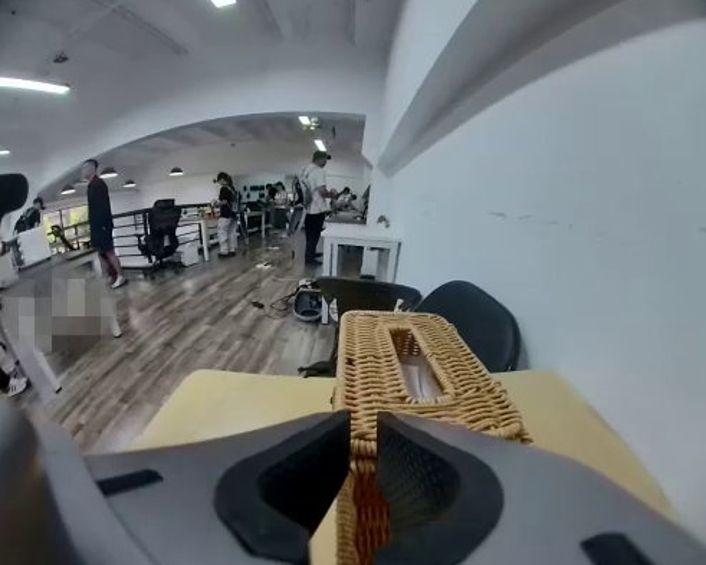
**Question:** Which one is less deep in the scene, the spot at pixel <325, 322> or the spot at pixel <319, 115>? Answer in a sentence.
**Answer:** The closer one is the spot at pixel <325, 322>.

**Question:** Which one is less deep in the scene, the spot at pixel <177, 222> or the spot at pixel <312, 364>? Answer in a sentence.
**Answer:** The closer one is the spot at pixel <312, 364>.

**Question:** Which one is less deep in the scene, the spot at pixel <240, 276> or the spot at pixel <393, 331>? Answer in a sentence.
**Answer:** The closer one is the spot at pixel <393, 331>.

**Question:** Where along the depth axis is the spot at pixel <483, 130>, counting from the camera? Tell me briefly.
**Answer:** 0.55 m.

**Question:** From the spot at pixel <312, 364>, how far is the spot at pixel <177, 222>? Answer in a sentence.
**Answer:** They're about 3.12 m apart.

